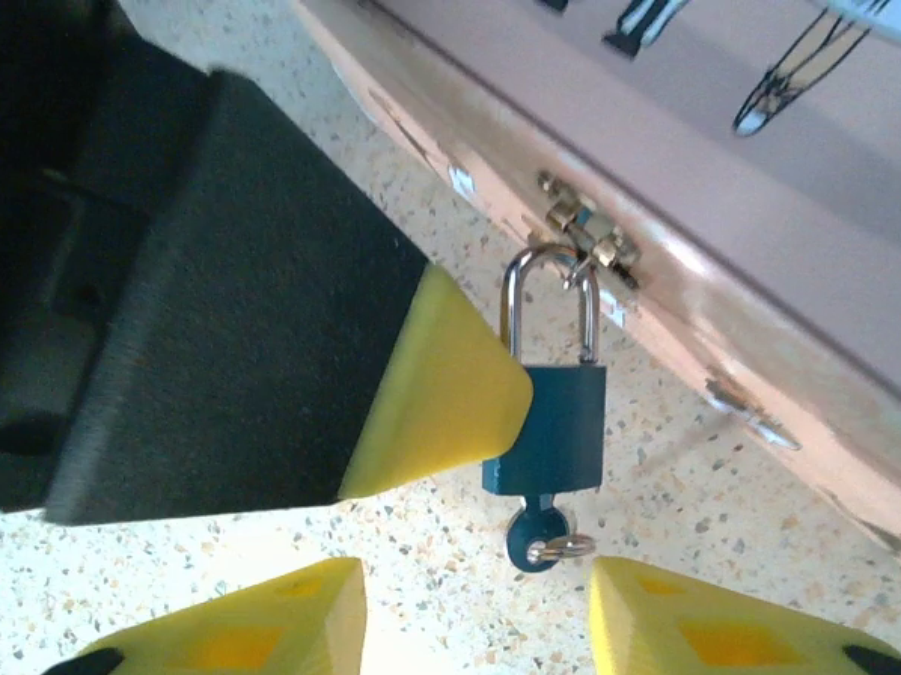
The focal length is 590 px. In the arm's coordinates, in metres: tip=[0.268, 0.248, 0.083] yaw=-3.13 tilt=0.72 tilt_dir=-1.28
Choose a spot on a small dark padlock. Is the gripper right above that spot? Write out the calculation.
Small dark padlock: pixel (565, 422)
Spot straight below the gripper: (537, 552)
Error right in the picture ≈ 0.013 m
Error up in the picture ≈ 0.028 m
Picture right, in the arm's axes = (cos(yaw), sin(yaw)) = (cos(-3.13), sin(-3.13)) = (-1.000, -0.012)
Picture up, in the arm's axes = (-sin(yaw), cos(yaw)) = (0.012, -1.000)
Move = error right * picture right + error up * picture up = 0.013 * (-1.000, -0.012) + 0.028 * (0.012, -1.000) = (-0.013, -0.028) m
Target = tip + move = (0.268, 0.248) + (-0.013, -0.028) = (0.255, 0.220) m
Length of the move = sqrt((-0.013)^2 + (-0.028)^2) = 0.031 m
Lined up (within 0.02 m)? 0.031 >= 0.02, so no
